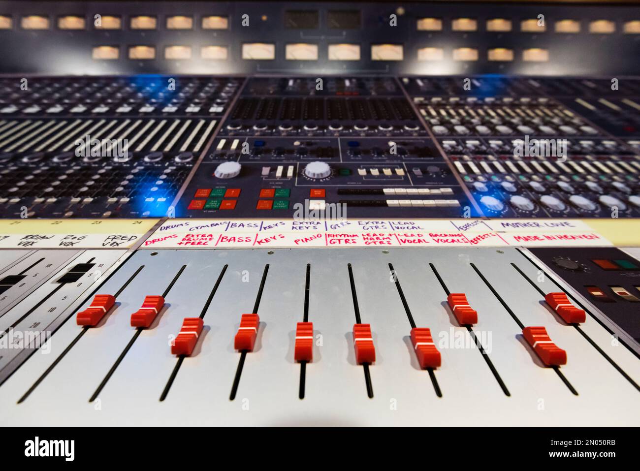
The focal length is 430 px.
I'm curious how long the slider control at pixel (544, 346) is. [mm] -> about 25 mm
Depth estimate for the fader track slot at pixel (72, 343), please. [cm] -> about 21.2 cm
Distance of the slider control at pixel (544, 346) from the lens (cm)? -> about 20.1 cm
